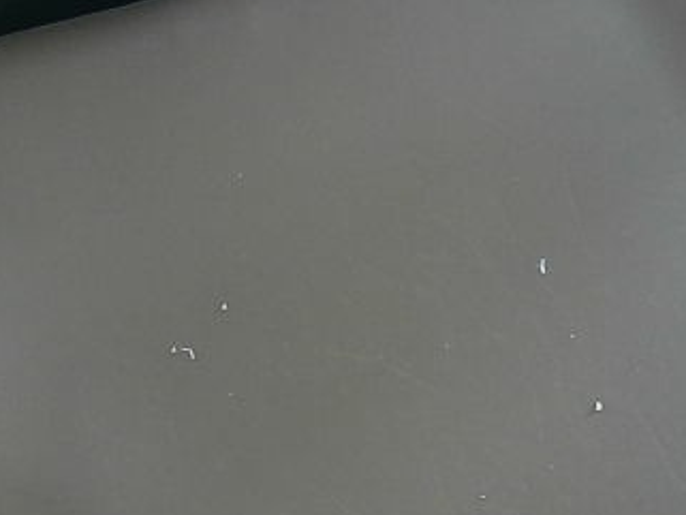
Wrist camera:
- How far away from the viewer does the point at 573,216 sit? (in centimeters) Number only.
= 46.5
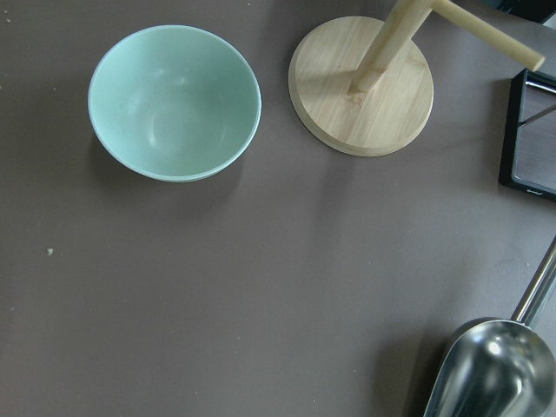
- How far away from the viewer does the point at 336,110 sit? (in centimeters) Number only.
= 39.0
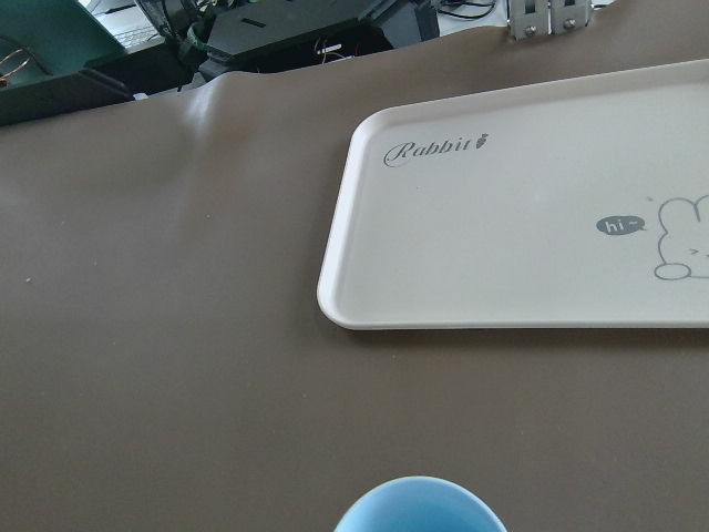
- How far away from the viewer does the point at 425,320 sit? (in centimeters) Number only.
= 33.9
